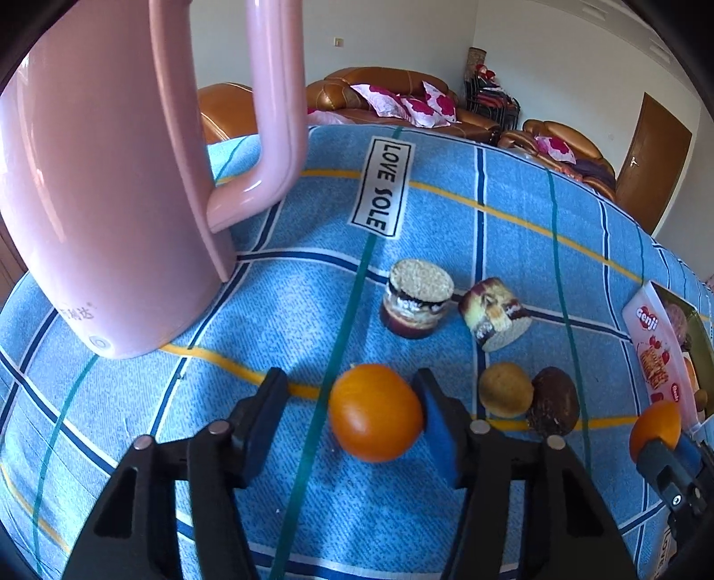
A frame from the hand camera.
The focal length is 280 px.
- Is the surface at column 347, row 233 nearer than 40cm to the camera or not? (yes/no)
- yes
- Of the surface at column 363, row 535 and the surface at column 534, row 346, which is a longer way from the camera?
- the surface at column 534, row 346
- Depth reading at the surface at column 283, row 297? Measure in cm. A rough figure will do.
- 15cm
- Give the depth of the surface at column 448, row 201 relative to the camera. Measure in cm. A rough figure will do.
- 18cm
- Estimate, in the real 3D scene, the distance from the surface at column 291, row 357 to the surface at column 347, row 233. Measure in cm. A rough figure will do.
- 9cm
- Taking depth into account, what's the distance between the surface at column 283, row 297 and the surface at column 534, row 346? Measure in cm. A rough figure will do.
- 16cm
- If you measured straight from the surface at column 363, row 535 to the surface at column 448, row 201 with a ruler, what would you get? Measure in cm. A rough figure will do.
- 21cm
